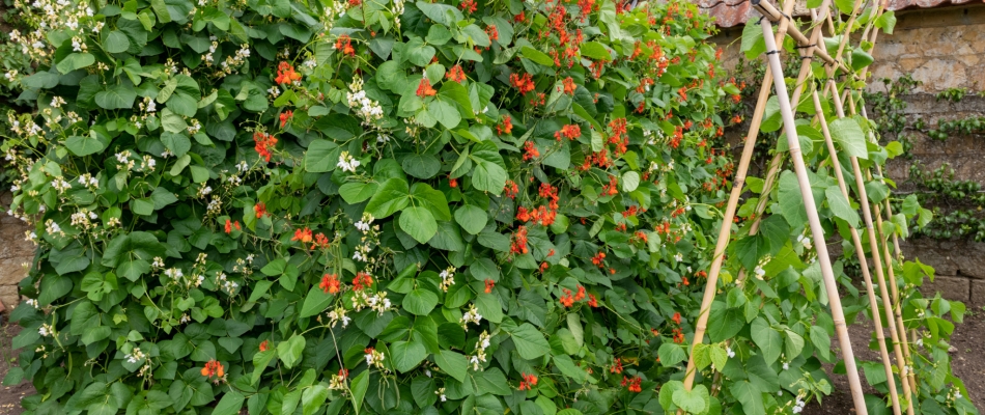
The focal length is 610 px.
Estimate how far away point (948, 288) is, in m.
4.328
